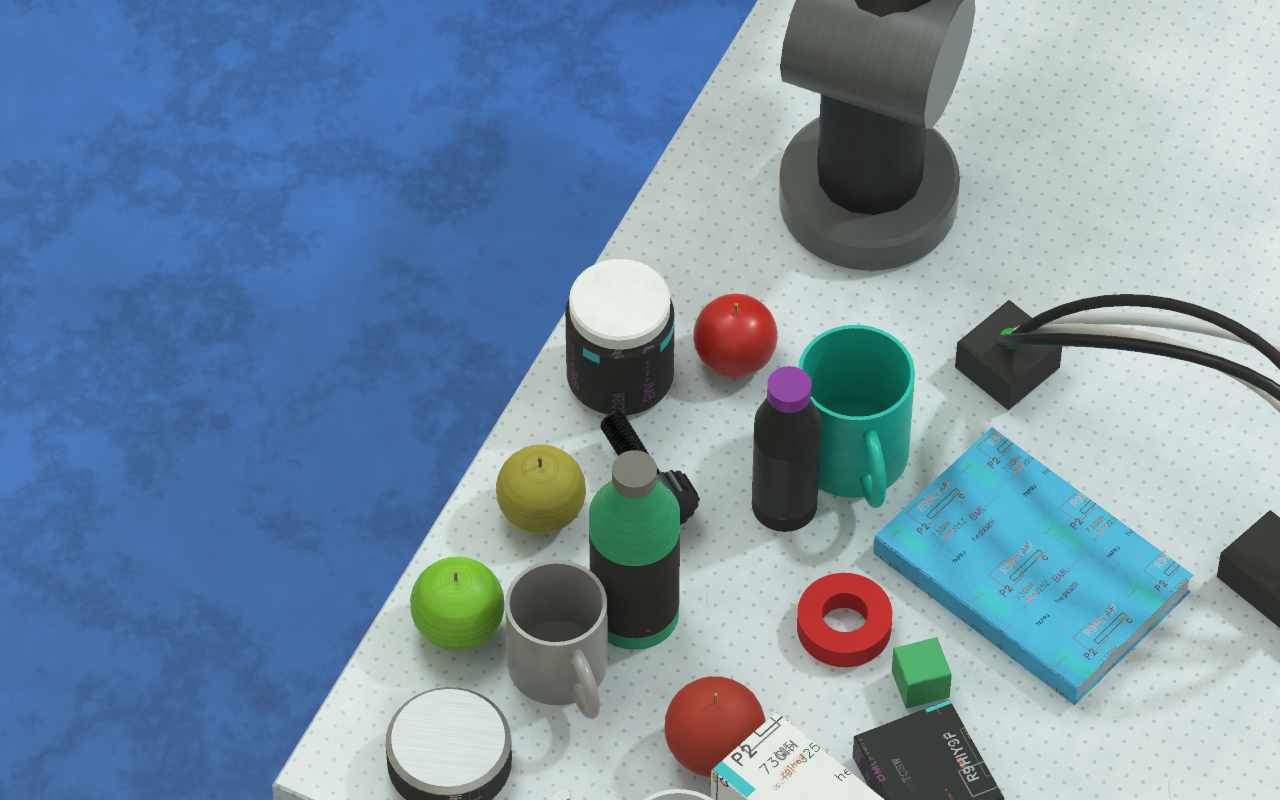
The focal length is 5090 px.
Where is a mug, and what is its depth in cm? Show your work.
Location: (861, 409)
Edges: (856, 325), (856, 497)
Apparent span = 497 − 325 = 172 px
Actual span ≈ 12.3 cm
Depth = focal length × actual span / apparent span = 5090 × 12.3 / 172 = 364.0 cm
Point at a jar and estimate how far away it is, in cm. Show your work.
Location: (619, 337)
Edges: (620, 259), (620, 411)
Apparent span = 411 − 259 = 152 px
Actual span ≈ 11.0 cm
Depth = focal length × actual span / apparent span = 5090 × 11.0 / 152 = 368.4 cm
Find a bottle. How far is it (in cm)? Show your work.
Location: (786, 452)
Edges: (753, 447), (819, 450)
Apparent span = √((819 − 753)² + (450 − 447)²) = 66 px
Actual span ≈ 4.6 cm
Depth = focal length × actual span / apparent span = 5090 × 4.6 / 66 = 354.8 cm
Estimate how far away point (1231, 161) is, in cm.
376.8
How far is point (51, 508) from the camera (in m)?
4.395
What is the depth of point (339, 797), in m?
3.456
